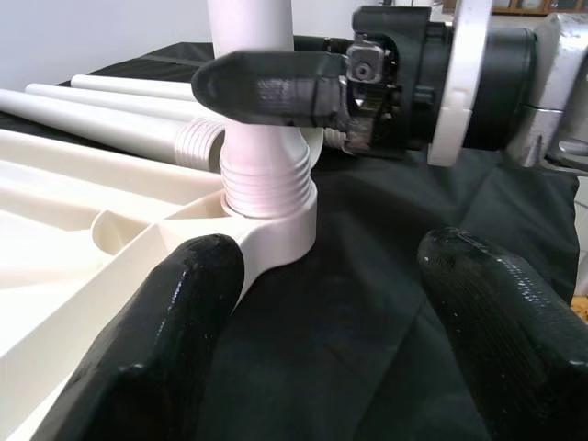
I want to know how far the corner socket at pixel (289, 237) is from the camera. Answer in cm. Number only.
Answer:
21.2
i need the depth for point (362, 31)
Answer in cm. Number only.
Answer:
13.4
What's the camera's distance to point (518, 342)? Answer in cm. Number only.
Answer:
6.1
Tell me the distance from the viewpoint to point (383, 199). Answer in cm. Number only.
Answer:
27.1
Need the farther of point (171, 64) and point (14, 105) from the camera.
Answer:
point (171, 64)
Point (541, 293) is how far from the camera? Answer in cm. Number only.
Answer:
6.4
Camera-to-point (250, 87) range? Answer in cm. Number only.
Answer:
14.0
